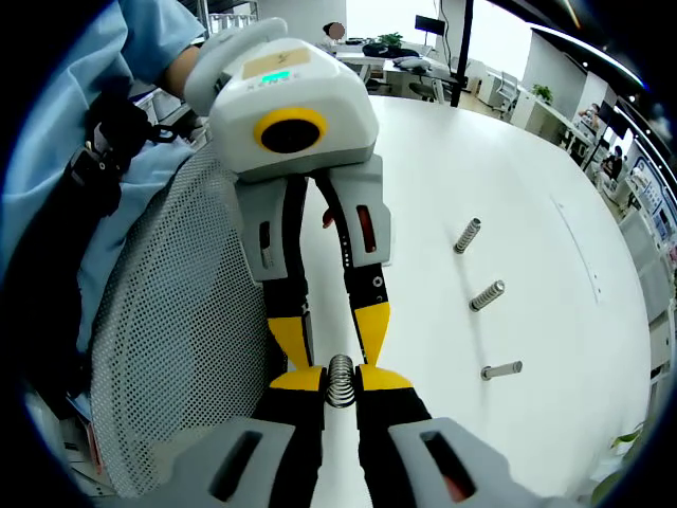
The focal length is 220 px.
the surface at (187,241) z distance from camera = 17.3 centimetres
farther object (the surface at (427,210) | the surface at (366,382)) = The surface at (427,210)
the surface at (191,161) distance from viewpoint = 16.8 centimetres
the surface at (321,309) range from camera = 23.6 centimetres
the surface at (508,199)-the surface at (339,367) closer to camera = The surface at (339,367)
the surface at (366,382) to the surface at (187,241) straight line = 19.2 centimetres
